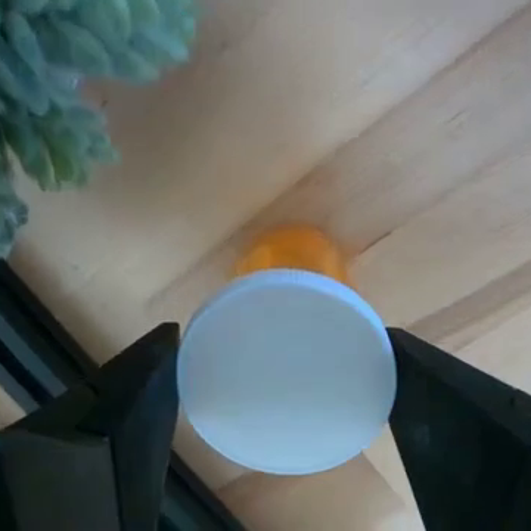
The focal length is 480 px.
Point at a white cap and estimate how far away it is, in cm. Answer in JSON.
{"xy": [288, 375], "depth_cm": 8.9}
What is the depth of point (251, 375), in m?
0.089
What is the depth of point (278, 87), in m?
0.138
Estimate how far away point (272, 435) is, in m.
0.092
